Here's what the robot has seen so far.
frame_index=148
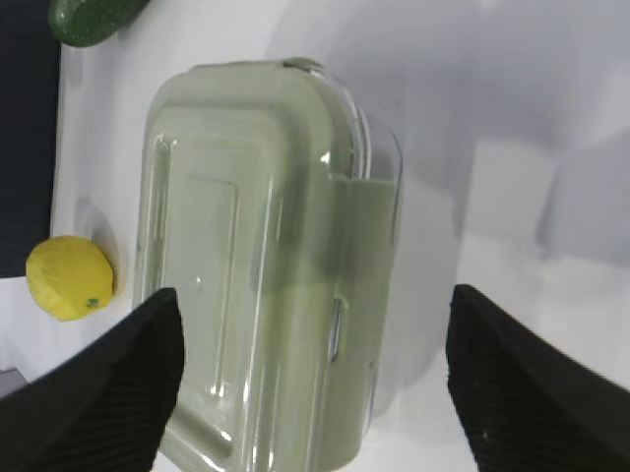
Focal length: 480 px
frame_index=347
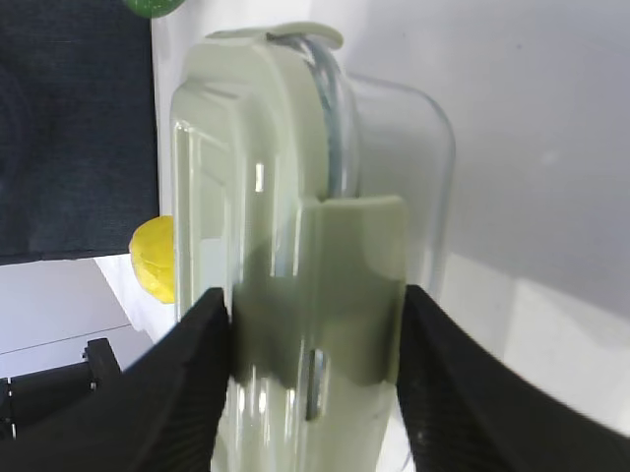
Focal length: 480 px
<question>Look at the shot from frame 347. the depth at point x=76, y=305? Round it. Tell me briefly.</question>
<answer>128 centimetres, roughly.</answer>
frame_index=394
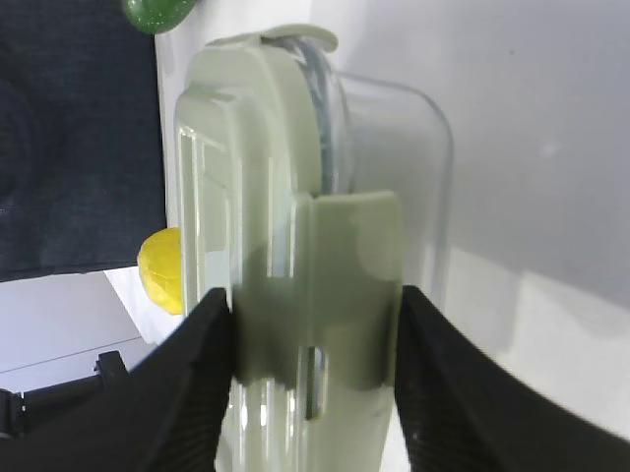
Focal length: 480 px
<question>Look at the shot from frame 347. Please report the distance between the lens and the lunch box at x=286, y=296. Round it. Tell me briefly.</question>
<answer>10 centimetres or so.</answer>
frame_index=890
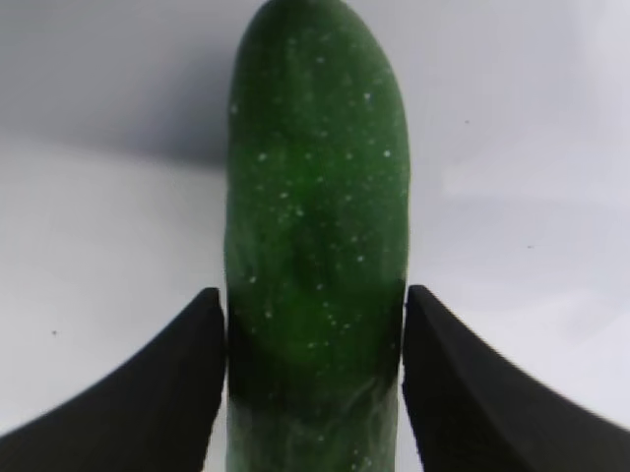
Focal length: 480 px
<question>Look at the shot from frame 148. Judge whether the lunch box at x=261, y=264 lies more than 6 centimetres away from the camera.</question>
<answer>Yes.</answer>
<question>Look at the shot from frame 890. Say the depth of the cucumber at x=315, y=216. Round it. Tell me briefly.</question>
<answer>About 9 centimetres.</answer>
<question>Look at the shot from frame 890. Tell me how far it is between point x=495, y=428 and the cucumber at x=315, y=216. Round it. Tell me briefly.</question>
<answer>They're about 5 centimetres apart.</answer>
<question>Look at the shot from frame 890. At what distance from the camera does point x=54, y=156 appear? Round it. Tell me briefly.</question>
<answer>I'd say 12 centimetres.</answer>
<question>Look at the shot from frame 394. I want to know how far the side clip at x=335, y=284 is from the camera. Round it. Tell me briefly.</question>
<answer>About 9 centimetres from the camera.</answer>
